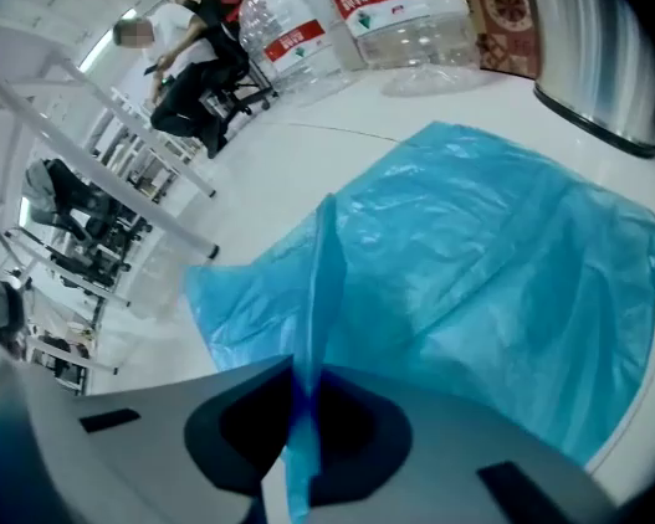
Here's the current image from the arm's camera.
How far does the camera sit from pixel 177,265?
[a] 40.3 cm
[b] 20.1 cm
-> [a] 40.3 cm
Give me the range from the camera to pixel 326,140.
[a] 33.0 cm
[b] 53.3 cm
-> [a] 33.0 cm
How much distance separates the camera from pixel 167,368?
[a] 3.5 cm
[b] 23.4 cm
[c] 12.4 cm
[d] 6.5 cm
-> [b] 23.4 cm
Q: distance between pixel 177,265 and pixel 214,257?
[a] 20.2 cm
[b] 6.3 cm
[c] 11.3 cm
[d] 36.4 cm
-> [a] 20.2 cm
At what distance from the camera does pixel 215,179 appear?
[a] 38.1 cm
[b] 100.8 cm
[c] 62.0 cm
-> [c] 62.0 cm
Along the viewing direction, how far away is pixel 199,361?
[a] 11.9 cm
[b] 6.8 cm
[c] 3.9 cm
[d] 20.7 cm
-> [d] 20.7 cm
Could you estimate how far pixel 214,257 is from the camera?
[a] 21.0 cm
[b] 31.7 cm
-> [b] 31.7 cm
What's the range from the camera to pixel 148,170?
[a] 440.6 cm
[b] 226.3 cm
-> [b] 226.3 cm
